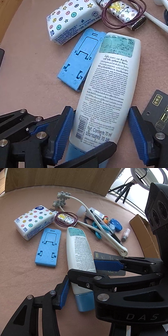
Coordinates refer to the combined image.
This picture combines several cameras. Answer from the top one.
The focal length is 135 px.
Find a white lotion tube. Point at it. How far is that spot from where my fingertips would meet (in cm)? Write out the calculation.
Where the fingertips would meet: at (101, 111), depth ≈ 12.9 cm
White lotion tube: at (110, 76), depth ≈ 11.0 cm
Ahead = object depth - fingertip depth = 11.0 - 12.9 = -1.9 cm
Right of the fingertips ≈ 0.8 cm
Down from the fingertips ≈ -3.5 cm
Total distance = sqrt(ahead^2 + right^2 + down^2) = sqrt((-1.9)^2 + 0.8^2 + (-3.5)^2) = 4.1 cm
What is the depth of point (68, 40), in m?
0.183
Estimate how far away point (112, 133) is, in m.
0.104
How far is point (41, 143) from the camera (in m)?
0.064
